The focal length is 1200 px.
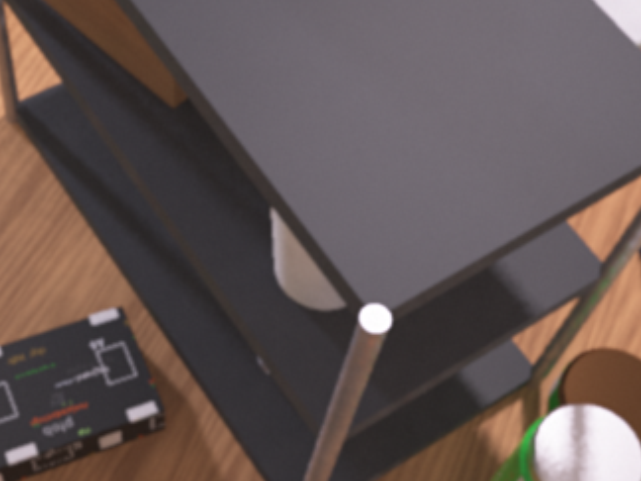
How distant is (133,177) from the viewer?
30.62 inches

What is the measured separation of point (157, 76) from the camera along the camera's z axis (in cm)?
78.2

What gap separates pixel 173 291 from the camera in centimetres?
90.2

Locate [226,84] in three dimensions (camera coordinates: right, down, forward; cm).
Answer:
(-4.8, -7.9, 61.4)

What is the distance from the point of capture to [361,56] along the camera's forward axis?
63.4 cm

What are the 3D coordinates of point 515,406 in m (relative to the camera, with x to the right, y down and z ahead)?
(0.148, 0.127, 0.909)

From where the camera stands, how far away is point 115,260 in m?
0.92

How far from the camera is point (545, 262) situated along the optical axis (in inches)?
30.32

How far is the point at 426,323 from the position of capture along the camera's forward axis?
28.99 inches

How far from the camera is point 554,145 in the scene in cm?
62.0
